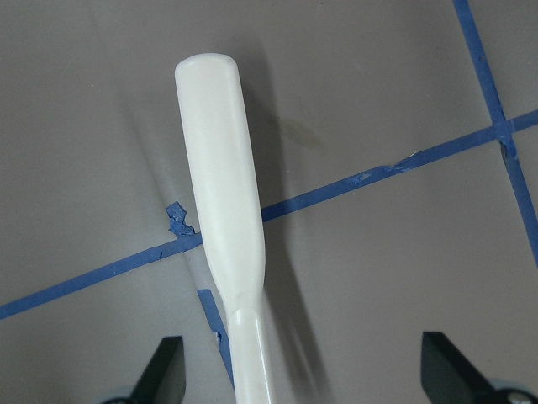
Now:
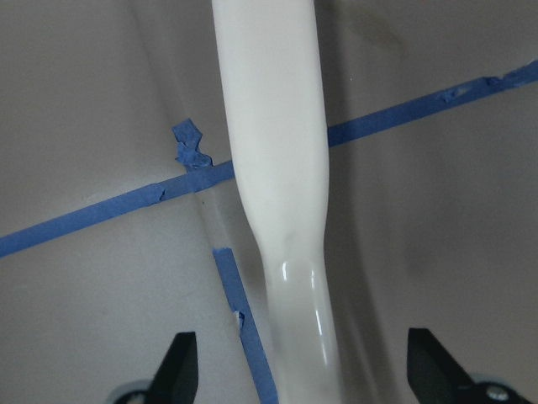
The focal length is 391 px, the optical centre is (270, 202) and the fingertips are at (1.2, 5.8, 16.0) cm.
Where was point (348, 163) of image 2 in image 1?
[287, 229]
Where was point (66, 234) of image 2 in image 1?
[96, 283]
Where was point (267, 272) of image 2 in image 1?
[227, 316]
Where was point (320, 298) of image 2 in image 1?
[261, 336]
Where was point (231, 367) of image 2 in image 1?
[213, 370]
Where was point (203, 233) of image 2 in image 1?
[190, 279]
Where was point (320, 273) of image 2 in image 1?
[261, 319]
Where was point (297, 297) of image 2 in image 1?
[246, 334]
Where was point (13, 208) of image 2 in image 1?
[57, 266]
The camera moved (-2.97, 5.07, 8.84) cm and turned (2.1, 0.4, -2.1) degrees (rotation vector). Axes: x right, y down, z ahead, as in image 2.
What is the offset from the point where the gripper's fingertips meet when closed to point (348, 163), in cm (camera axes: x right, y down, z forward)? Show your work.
Match in image 1: (287, 229)
Lens distortion: small
With the camera's turn undone = (287, 229) rotated by (-2.1, -0.4, 2.1) degrees = (283, 244)
Shift in y = 244 - 163 = 81 px
Pixels from centre = 244 - 202 = 42 px
Depth = (focal length × move down - pixels from centre × move ahead) / shift = (391 × 5.07 - 42 × 8.84) / 81 = (1982.37 - 371.28) / 81 = 1611.09 / 81 = 19.9 cm
Right of the camera = (x - centre x) × depth / focal length = (348 - 270) × 19.9 / 391 = 4.0 cm
Down from the camera = (y - centre y) × depth / focal length = (163 - 202) × 19.9 / 391 = -2.0 cm
Offset = (right, down, depth) - fingertips = (4.0, -2.0, 19.9) - (1.2, 5.8, 16.0) = (2.8, -7.8, 3.9) cm
If I closed now, would that point be between the fingertips? no
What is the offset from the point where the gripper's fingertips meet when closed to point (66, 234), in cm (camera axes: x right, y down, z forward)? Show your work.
Match in image 1: (96, 283)
Lens distortion: small
With the camera's turn undone = (96, 283) rotated by (-2.1, -0.4, 2.1) degrees = (88, 292)
Shift in y = 292 - 234 = 58 px
Pixels from centre = 292 - 202 = 90 px
Depth = (focal length × move down - pixels from centre × move ahead) / shift = (391 × 5.07 - 90 × 8.84) / 58 = (1982.37 - 795.6) / 58 = 1186.77 / 58 = 20.5 cm
Right of the camera = (x - centre x) × depth / focal length = (66 - 270) × 20.5 / 391 = -10.7 cm
Down from the camera = (y - centre y) × depth / focal length = (234 - 202) × 20.5 / 391 = 1.7 cm
Offset = (right, down, depth) - fingertips = (-10.7, 1.7, 20.5) - (1.2, 5.8, 16.0) = (-11.9, -4.1, 4.5) cm
If I closed now, would that point be between the fingertips? no
